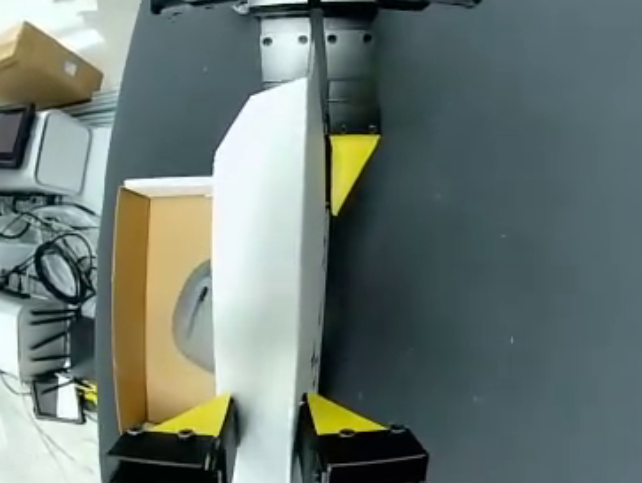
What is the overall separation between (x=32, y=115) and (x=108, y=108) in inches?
12.53

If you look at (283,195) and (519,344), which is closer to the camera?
(283,195)

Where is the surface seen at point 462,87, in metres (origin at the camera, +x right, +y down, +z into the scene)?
(0.114, -0.121, 0.262)

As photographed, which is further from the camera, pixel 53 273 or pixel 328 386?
pixel 53 273

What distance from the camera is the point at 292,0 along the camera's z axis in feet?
0.40

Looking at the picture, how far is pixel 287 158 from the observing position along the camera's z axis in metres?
0.12

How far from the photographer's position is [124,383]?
235 mm

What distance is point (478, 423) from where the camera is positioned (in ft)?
0.81

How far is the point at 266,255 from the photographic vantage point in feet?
0.40

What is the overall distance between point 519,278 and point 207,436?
246mm

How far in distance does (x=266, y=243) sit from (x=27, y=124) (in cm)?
103.9

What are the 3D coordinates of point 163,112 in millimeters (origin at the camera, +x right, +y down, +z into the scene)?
(-125, -108, 274)

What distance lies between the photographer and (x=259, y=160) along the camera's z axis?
121mm

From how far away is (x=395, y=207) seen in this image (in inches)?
10.22

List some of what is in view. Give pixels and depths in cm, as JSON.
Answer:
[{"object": "box lid", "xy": [267, 354], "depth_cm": 12.2}, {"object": "phone stand", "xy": [191, 305], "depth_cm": 25.8}]

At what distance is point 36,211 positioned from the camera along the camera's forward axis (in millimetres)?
906

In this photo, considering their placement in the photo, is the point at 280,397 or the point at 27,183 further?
the point at 27,183

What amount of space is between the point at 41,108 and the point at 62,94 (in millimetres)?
171
